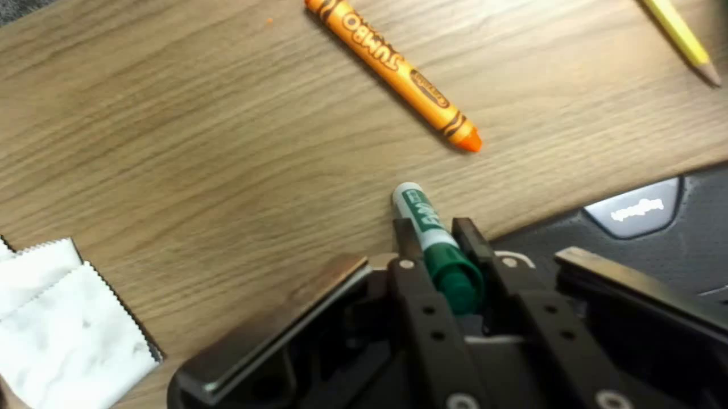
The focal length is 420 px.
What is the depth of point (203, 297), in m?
0.276
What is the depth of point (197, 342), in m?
0.287
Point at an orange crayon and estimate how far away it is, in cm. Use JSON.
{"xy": [418, 92], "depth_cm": 21.4}
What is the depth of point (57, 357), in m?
0.281
